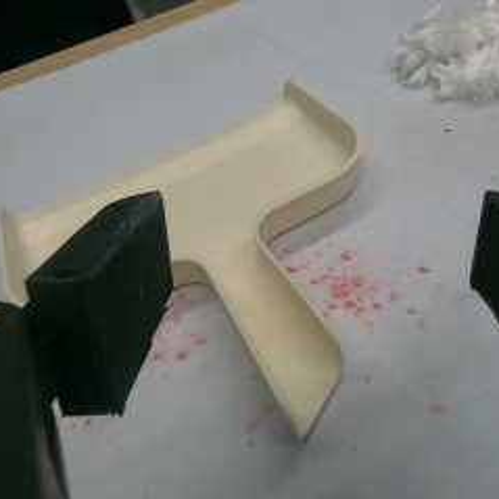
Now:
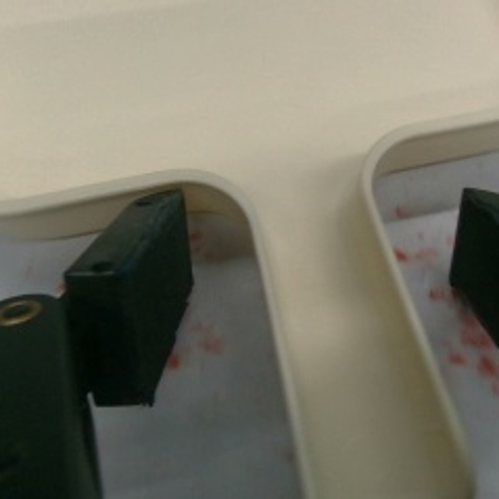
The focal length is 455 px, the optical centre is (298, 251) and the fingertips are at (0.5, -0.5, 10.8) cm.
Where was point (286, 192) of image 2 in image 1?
[225, 261]
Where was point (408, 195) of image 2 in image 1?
[289, 242]
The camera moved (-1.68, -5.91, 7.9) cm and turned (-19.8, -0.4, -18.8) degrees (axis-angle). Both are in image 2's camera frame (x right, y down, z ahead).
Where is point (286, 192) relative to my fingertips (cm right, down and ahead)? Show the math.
In image 1: (225, 261)
Lens distortion: small
With the camera's turn undone = (225, 261) rotated by (19.8, 0.4, 18.8) degrees = (251, 76)
Shift in y = 76 − 192 = -116 px
Pixels from centre = 76 − 251 = -175 px
Depth = (focal length × move down − pixels from centre × move ahead) / shift = (455 × (-5.91) − (-175) × 7.9) / (-116) = (-2689.05 − (-1382.5)) / (-116) = -1306.55 / (-116) = 11.3 cm
Right of the camera = (x − centre x) × depth / focal length = (286 − 298) × 11.3 / 455 = -0.3 cm
Down from the camera = (y − centre y) × depth / focal length = (192 − 251) × 11.3 / 455 = -1.5 cm
Offset = (right, down, depth) − fingertips = (-0.3, -1.5, 11.3) − (0.5, -0.5, 10.8) = (-0.8, -1.0, 0.5) cm
Between the fingers? maybe
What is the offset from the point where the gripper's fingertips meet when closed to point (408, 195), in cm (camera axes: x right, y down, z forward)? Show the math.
In image 1: (289, 242)
Lens distortion: small
With the camera's turn undone = (289, 242) rotated by (19.8, 0.4, 18.8) degrees = (322, 78)
Shift in y = 78 − 195 = -117 px
Pixels from centre = 78 − 251 = -173 px
Depth = (focal length × move down − pixels from centre × move ahead) / shift = (455 × (-5.91) − (-173) × 7.9) / (-117) = (-2689.05 − (-1366.7)) / (-117) = -1322.35 / (-117) = 11.3 cm
Right of the camera = (x − centre x) × depth / focal length = (408 − 298) × 11.3 / 455 = 2.7 cm
Down from the camera = (y − centre y) × depth / focal length = (195 − 251) × 11.3 / 455 = -1.4 cm
Offset = (right, down, depth) − fingertips = (2.7, -1.4, 11.3) − (0.5, -0.5, 10.8) = (2.2, -0.9, 0.5) cm
Between the fingers? maybe
